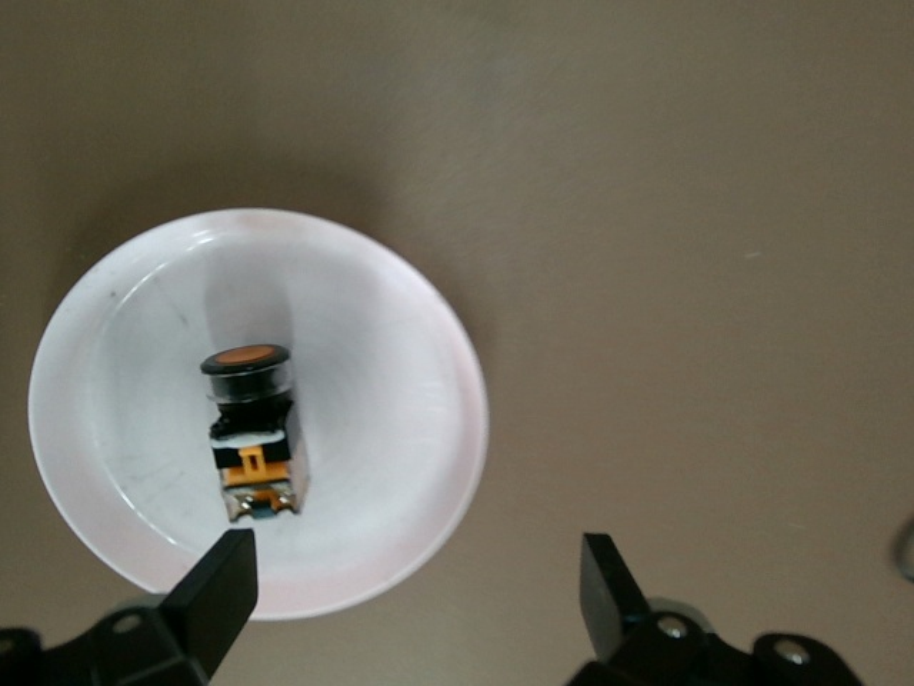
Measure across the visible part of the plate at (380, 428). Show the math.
Real size: about 18.8 cm
Edges: (37, 350), (482, 472)
Size in pixels = sqrt((482 - 37)^2 + (472 - 350)^2) = 461 px
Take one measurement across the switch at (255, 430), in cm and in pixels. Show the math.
Real size: about 3.4 cm
Edges: (210, 438), (298, 424)
Size in pixels = sqrt((298 - 210)^2 + (438 - 424)^2) = 89 px
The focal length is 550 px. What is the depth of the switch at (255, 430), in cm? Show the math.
Depth = focal length * real size / size in pixels = 550 * 3.4 / 89 = 21.0 cm
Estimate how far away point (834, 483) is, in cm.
30.2
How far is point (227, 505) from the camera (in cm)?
22.0
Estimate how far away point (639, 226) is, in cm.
24.9
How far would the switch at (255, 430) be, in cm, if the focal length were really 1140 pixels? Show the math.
Depth = focal length * real size / size in pixels = 1140 * 3.4 / 89 = 43.6 cm
